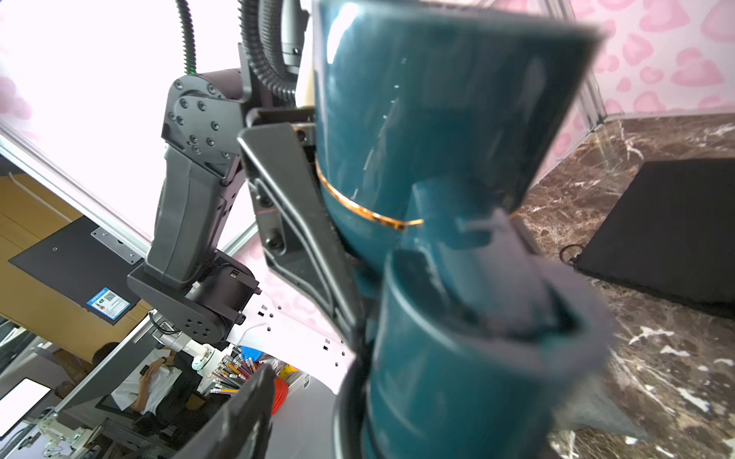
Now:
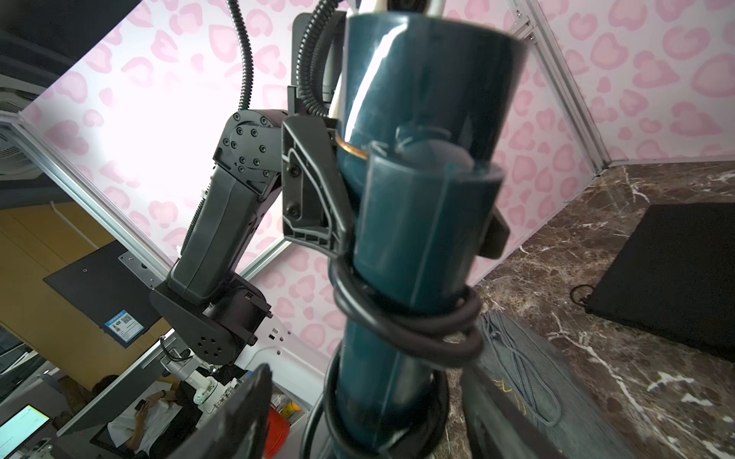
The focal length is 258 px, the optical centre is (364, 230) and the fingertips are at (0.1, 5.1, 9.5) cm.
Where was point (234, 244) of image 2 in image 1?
[207, 229]
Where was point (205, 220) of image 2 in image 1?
[169, 205]
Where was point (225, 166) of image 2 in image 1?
[177, 146]
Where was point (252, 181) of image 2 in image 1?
[211, 163]
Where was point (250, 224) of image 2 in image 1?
[219, 208]
